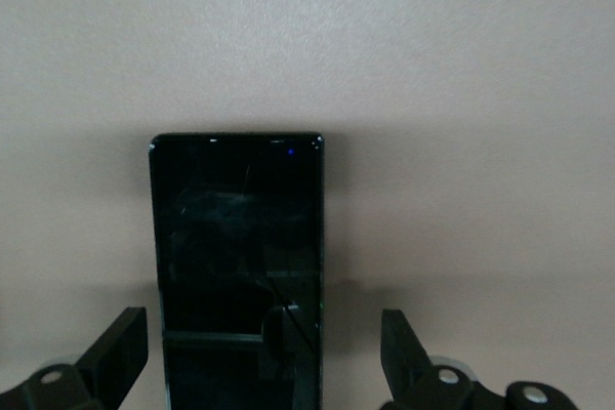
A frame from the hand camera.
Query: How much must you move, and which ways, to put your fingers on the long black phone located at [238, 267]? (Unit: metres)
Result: left 0.009 m; up 0.026 m; back 0.012 m
